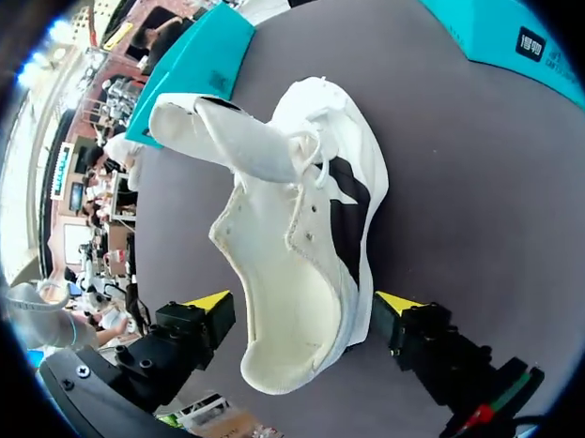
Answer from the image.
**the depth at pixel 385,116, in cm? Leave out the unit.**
17.7

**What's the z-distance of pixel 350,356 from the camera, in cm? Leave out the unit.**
17.6

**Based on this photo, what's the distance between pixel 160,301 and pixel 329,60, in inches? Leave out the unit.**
27.2

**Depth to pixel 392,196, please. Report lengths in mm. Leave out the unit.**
171

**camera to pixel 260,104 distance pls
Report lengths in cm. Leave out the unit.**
27.5

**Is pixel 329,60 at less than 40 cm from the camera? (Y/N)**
Y

